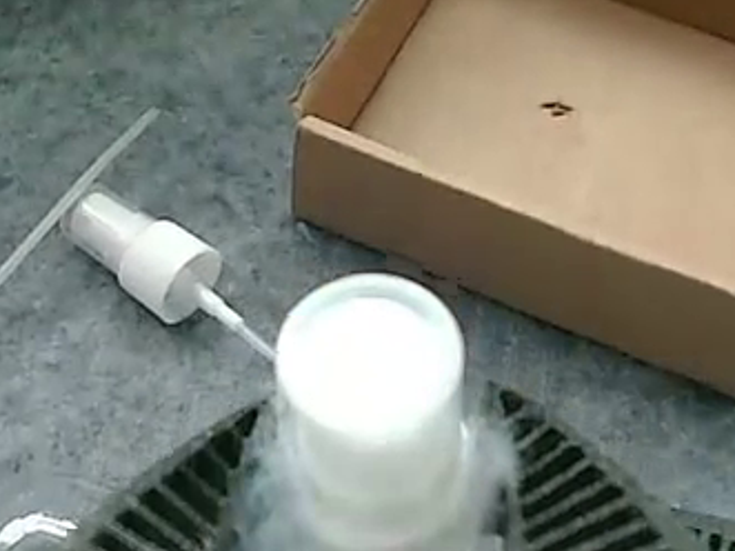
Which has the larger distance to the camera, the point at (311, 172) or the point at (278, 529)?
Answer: the point at (311, 172)
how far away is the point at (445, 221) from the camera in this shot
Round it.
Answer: 11 in
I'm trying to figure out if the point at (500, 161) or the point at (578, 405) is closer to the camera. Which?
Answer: the point at (578, 405)
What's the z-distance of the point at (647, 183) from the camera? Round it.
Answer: 13 in
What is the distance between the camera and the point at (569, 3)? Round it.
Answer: 15 in
